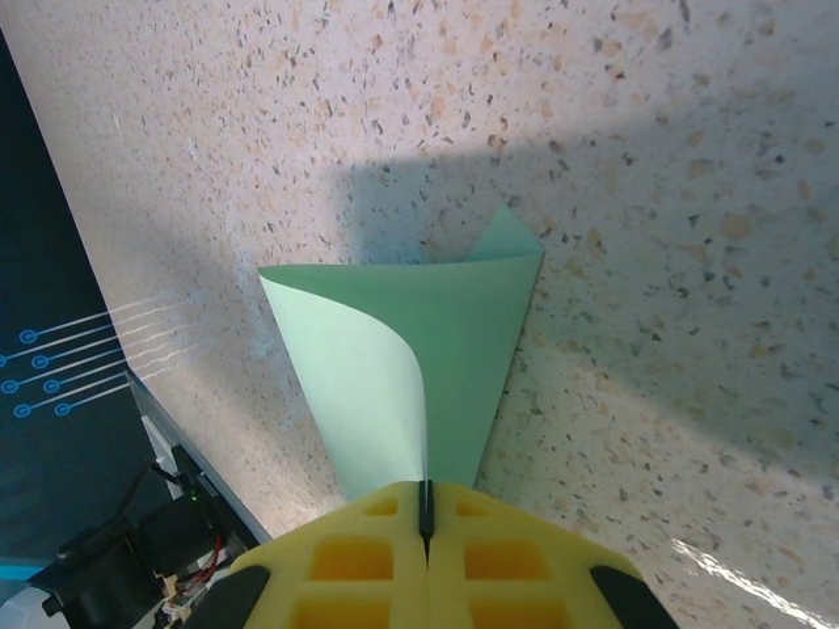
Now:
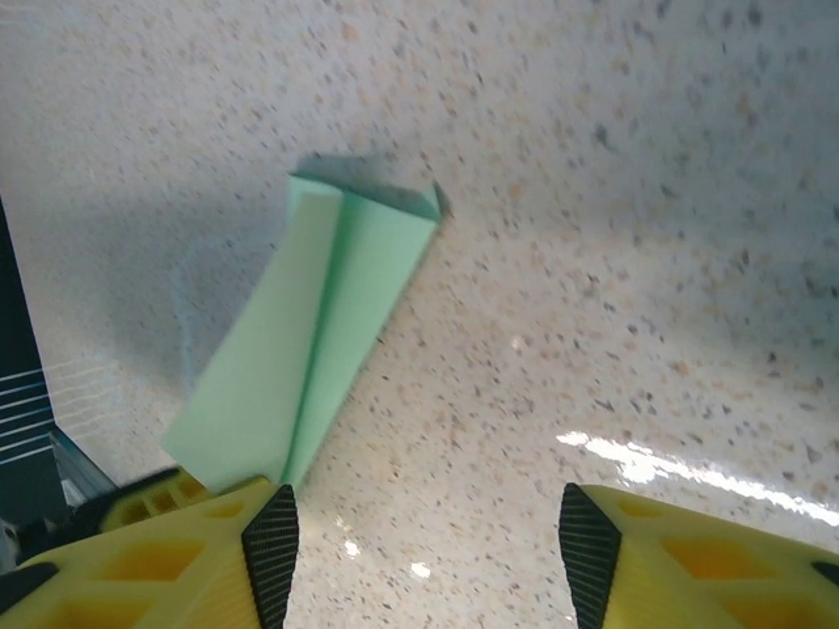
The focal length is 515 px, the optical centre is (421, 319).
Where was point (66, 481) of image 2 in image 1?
[145, 417]
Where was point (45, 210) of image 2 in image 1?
[81, 155]
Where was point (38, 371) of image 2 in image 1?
[105, 314]
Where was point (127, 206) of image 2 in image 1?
[155, 161]
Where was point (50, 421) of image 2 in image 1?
[123, 361]
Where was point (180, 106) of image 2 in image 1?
[193, 40]
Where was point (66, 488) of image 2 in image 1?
[146, 424]
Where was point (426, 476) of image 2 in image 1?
hidden
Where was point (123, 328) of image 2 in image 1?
[171, 292]
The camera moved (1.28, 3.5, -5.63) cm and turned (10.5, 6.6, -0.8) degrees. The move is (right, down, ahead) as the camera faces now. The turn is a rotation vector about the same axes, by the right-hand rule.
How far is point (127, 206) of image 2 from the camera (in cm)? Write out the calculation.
In image 1: (155, 161)
Lens distortion: small
Corrected for the turn = (155, 161) rotated by (-10.5, -6.6, 0.8) degrees = (89, 249)
Disparity in y = 249 − 206 = 43 px
Pixels from centre = 249 − 319 = -70 px
Depth = (focal length × move down − pixels from centre × move ahead) ÷ disparity = (515 × 3.5 − (-70) × (-5.63)) ÷ 43 = (1802.5 − 394.1) ÷ 43 = 1408.4 ÷ 43 = 32.8 cm
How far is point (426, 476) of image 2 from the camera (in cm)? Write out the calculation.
In image 1: hidden, so can't triangulate
Depth ≈ 19.1 cm
